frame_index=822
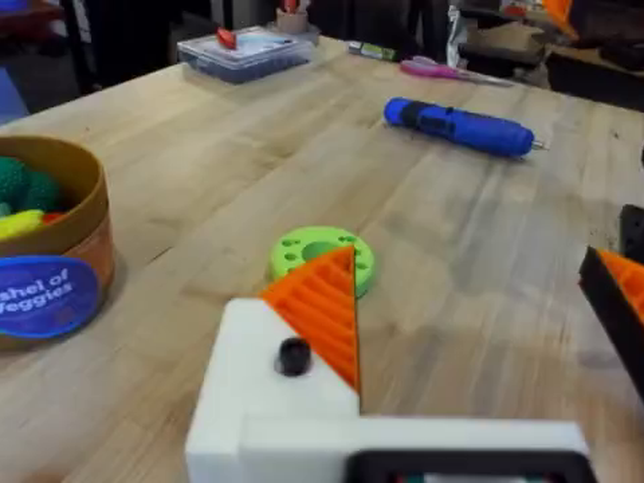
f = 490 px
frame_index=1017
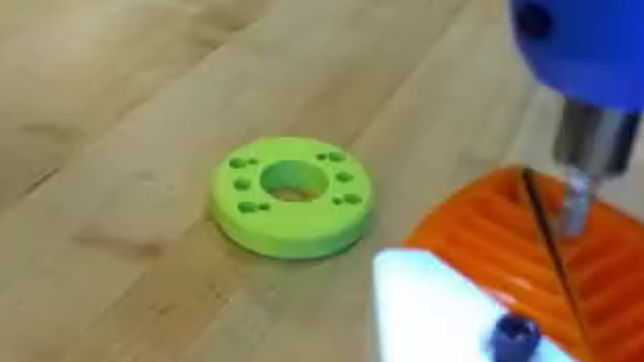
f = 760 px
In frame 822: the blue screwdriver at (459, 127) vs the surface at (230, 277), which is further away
The blue screwdriver at (459, 127) is deeper.
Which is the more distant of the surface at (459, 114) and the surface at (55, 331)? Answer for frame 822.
The surface at (459, 114) is farther.
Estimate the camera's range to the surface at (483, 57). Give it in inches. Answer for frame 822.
Roughly 55.5in.
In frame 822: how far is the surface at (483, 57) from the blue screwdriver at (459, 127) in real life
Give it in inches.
The distance is about 35.9in.
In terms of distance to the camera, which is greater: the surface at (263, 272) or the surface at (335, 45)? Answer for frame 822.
The surface at (335, 45) is farther.
